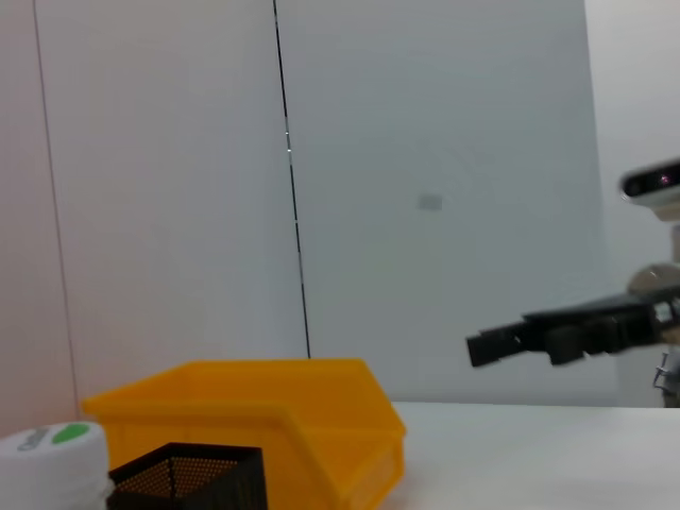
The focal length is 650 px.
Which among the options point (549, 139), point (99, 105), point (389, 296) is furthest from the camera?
point (389, 296)

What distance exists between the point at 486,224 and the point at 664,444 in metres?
0.318

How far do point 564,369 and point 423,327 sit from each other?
0.588 feet

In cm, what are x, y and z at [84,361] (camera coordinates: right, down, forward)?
(-21.9, 9.2, 57.6)

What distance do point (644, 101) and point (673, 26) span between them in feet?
0.856

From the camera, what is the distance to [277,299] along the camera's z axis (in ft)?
2.833

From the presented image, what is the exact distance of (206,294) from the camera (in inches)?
28.80

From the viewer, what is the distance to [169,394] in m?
0.585

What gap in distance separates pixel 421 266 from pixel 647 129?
1.784 m

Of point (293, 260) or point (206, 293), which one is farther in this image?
point (293, 260)

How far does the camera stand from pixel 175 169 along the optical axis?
0.702 meters

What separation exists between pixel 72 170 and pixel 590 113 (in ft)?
1.880

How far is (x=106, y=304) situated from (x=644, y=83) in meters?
2.193

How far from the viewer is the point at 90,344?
583 mm

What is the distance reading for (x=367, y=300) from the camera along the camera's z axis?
2.896 ft

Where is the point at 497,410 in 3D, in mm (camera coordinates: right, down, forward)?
(198, 185, 784)

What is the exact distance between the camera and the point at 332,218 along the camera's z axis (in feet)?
2.930

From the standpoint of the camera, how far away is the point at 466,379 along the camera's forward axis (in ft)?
2.750

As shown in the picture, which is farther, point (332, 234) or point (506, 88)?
point (332, 234)

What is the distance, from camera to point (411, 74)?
2.747ft

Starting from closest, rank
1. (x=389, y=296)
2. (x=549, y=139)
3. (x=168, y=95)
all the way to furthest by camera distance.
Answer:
1. (x=168, y=95)
2. (x=549, y=139)
3. (x=389, y=296)

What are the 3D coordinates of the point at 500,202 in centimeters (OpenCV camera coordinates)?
(20.9, -6.9, 80.8)

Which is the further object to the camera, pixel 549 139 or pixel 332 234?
pixel 332 234
